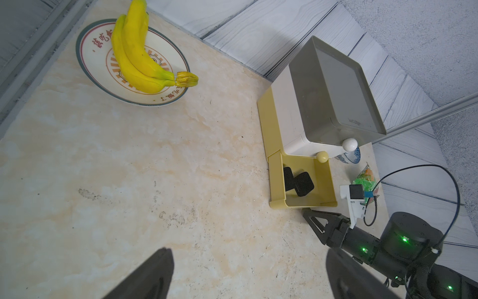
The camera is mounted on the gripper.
Depth-wise, along the approach, the yellow knob lies in front of the fingers by twenty-nine centimetres.
The gripper-frame move from the fingertips to the plate @ column 95, row 55 is twenty-nine centimetres left, eleven centimetres up and thirty-one centimetres forward.
The horizontal offset in the image from the tool tip to the yellow knob is nineteen centimetres right.
